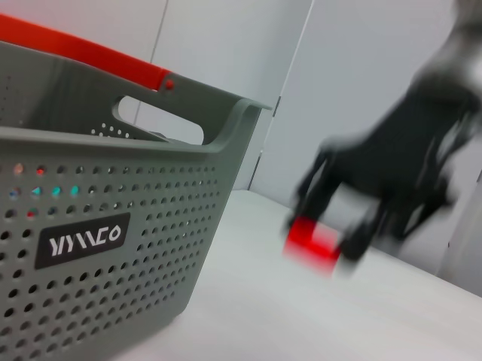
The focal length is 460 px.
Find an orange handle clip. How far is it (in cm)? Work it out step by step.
Pixel: (83, 54)
Edges: (78, 61), (85, 39)
Apparent size = √((85 − 78)² + (61 − 39)²) = 23 px
True size ≈ 2.4 cm
Depth = focal length × true size ÷ apparent size = 460 × 2.4 ÷ 23 = 48.0 cm
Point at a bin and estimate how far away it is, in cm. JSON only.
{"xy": [106, 196], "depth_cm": 24.0}
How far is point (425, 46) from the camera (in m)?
0.825
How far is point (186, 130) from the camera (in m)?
0.725
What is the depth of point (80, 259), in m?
0.241
